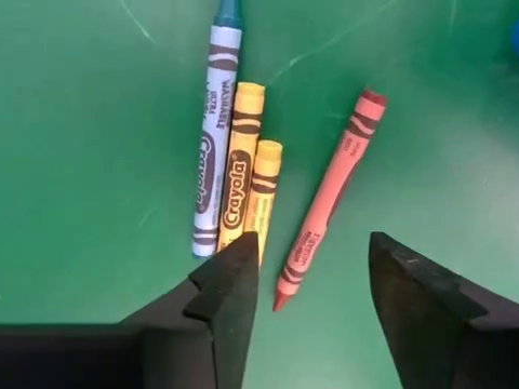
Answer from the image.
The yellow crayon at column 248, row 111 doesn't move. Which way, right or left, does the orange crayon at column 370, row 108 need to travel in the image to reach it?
left

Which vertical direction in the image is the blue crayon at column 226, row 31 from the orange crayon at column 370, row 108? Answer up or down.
up

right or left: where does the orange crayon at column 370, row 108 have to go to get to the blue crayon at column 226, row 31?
left

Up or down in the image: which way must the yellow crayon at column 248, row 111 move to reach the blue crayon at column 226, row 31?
up

